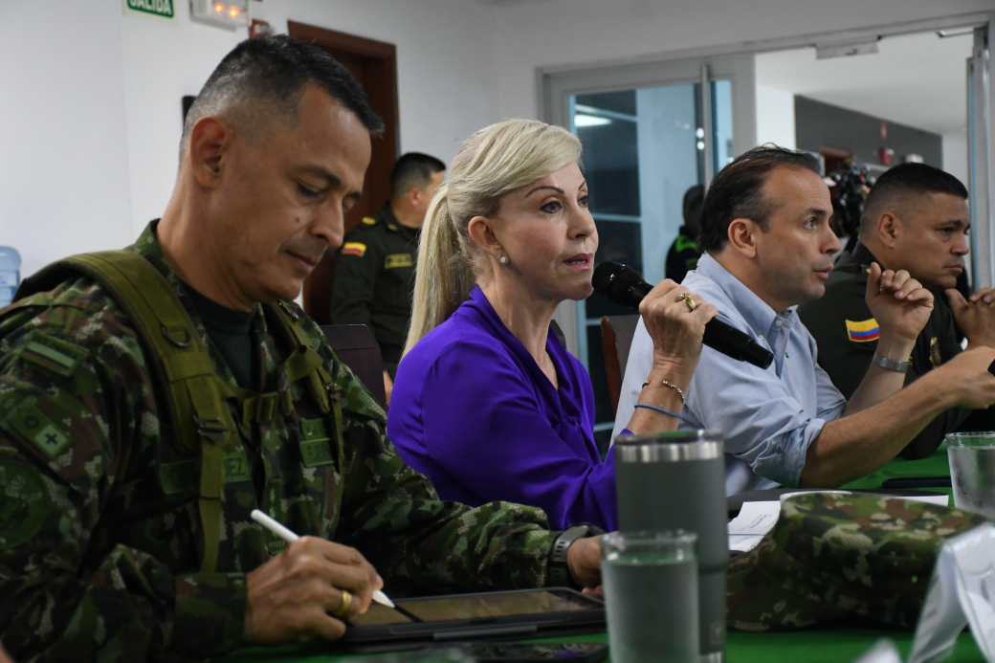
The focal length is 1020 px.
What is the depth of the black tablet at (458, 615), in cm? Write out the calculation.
Opposite edges: (349, 625), (604, 607)
True span across the view: about 22.9 cm
Span in pixels = sqrt((604 - 349)^2 + (625 - 607)^2) = 256 px
Distance = focal length * true span / span in pixels = 1020 * 22.9 / 256 = 91.2 cm
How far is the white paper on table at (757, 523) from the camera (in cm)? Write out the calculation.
Opposite edges: (768, 501), (732, 551)
True span across the view: about 7.6 cm
Span in pixels = sqrt((768 - 732)^2 + (551 - 501)^2) = 62 px
Distance = focal length * true span / span in pixels = 1020 * 7.6 / 62 = 125.0 cm
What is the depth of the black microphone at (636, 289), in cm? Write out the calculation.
Opposite edges: (594, 270), (772, 360)
True span across the view: about 32.2 cm
Span in pixels = sqrt((772 - 594)^2 + (360 - 270)^2) = 199 px
Distance = focal length * true span / span in pixels = 1020 * 32.2 / 199 = 165.0 cm
